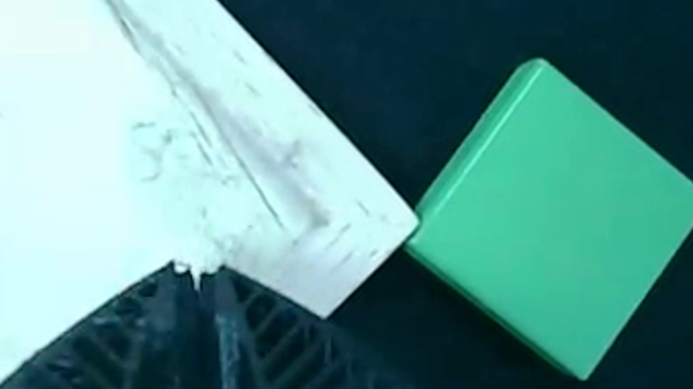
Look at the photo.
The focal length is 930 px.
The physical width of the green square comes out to 37 mm.
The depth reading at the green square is 142 mm.
